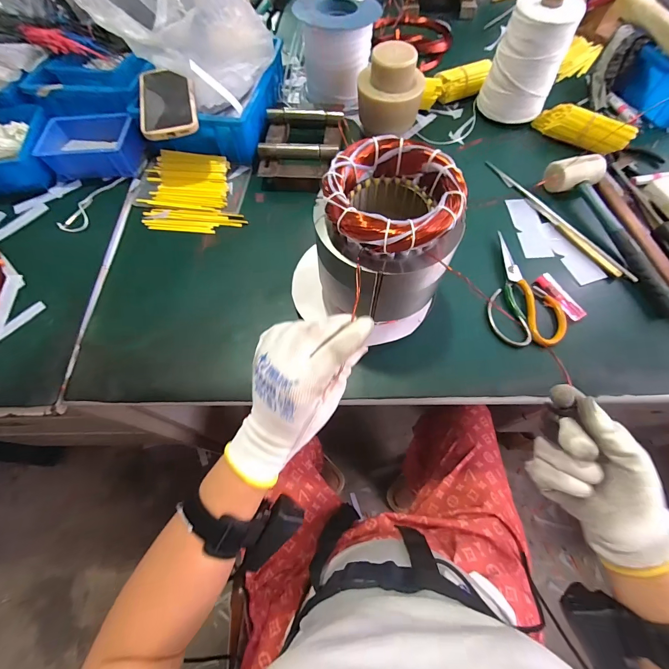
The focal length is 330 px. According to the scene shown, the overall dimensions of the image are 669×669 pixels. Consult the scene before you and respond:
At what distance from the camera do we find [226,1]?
0.468 metres

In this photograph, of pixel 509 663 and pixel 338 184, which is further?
pixel 338 184

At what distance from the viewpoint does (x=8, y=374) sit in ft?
1.420

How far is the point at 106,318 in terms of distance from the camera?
463 millimetres

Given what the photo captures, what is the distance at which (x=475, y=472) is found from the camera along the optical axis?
58.6cm

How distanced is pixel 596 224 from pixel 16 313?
34.49 inches

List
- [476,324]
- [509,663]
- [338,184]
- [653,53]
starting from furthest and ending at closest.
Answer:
1. [653,53]
2. [476,324]
3. [338,184]
4. [509,663]

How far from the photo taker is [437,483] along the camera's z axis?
612 millimetres

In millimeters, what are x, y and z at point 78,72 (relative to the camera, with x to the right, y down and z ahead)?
(-467, -479, 604)

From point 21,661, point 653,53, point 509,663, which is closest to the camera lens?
point 509,663

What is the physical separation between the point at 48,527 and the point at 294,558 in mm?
1107

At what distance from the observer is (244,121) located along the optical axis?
532 millimetres

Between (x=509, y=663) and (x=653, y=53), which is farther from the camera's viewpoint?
(x=653, y=53)

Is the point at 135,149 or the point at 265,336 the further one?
the point at 135,149

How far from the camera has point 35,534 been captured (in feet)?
3.583

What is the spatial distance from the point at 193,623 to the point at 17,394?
1.192 feet

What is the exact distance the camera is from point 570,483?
10.87 inches

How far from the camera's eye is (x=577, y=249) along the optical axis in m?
0.506

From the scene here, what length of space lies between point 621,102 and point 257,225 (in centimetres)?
74.1

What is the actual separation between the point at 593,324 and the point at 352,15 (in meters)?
0.635

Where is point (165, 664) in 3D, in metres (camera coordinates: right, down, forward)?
(-0.130, 0.255, 0.255)

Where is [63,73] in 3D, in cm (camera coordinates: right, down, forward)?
(-48.5, -46.7, 59.2)

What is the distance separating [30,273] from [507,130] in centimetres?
85.8
